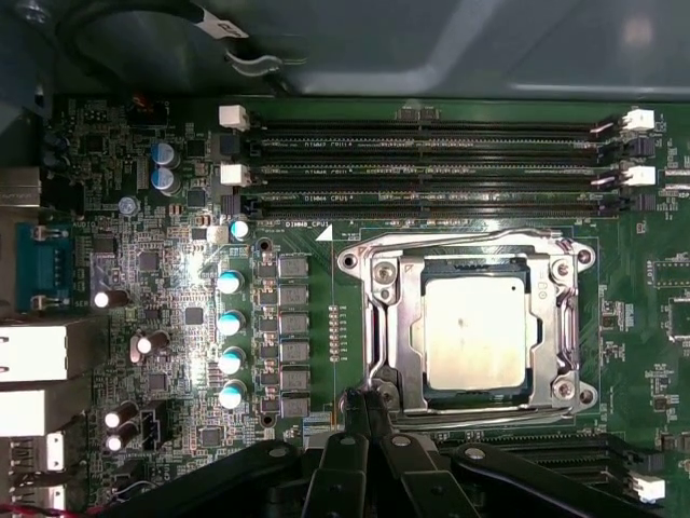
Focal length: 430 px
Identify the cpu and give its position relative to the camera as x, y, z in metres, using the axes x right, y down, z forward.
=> [0.050, 0.026, 0.162]
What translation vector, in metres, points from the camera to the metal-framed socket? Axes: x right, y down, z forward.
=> [0.017, 0.022, 0.162]
